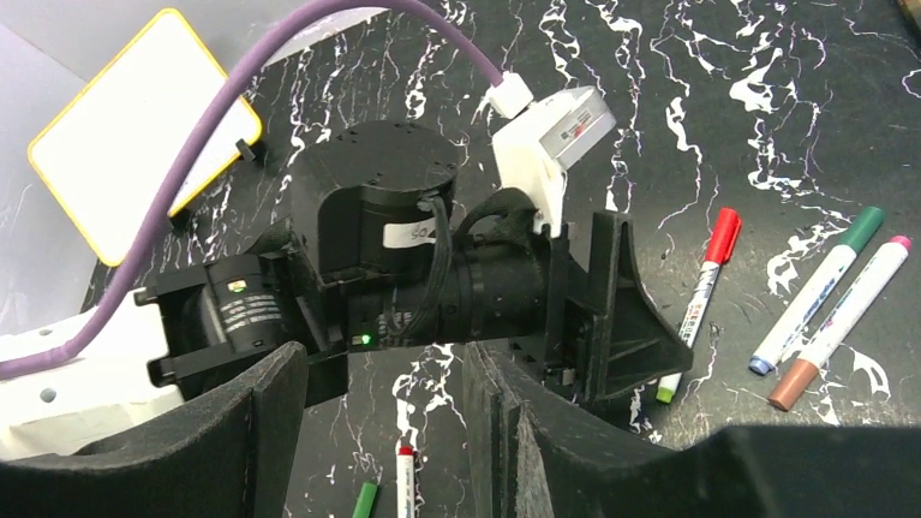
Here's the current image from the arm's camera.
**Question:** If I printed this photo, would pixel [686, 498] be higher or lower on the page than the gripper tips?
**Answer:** Lower.

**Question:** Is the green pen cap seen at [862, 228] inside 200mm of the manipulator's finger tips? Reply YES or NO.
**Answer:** NO.

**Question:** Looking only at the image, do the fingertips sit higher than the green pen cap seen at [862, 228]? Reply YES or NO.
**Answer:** NO.

